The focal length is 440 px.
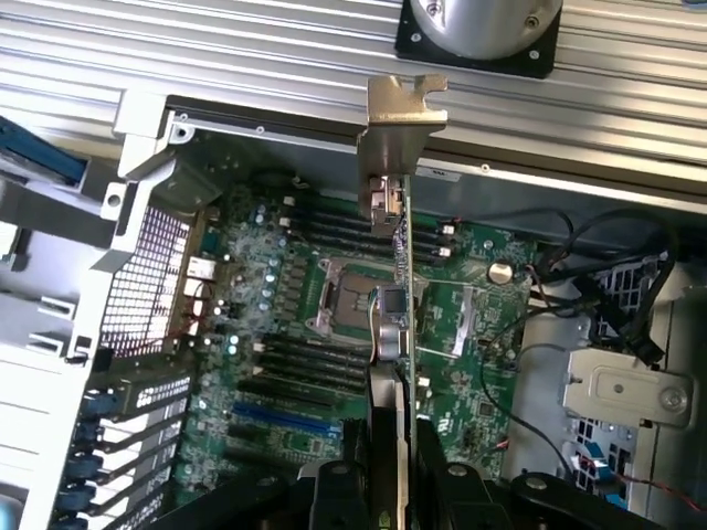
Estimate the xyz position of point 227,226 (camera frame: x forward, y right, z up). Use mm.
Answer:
(418, -121, 42)

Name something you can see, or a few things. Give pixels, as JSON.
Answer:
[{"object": "gpu", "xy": [405, 277]}]

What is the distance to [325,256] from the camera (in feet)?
1.34

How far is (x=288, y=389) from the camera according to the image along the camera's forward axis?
39.4 cm

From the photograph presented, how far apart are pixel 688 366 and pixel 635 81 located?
0.29 m

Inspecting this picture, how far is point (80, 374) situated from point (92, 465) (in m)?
0.07

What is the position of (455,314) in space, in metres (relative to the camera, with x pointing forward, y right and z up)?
(0.394, 0.093, -0.040)

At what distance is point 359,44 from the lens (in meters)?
0.45

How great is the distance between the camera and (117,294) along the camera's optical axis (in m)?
0.29

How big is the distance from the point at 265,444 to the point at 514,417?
219 mm

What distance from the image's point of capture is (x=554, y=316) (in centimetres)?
40.0

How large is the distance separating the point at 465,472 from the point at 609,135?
1.407 ft

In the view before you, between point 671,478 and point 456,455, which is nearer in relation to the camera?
point 671,478

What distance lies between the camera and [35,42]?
477mm

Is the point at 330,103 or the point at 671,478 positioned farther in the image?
the point at 330,103

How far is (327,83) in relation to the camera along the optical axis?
0.45 m

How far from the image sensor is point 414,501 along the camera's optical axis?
0.386ft

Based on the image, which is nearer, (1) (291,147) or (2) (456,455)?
(1) (291,147)
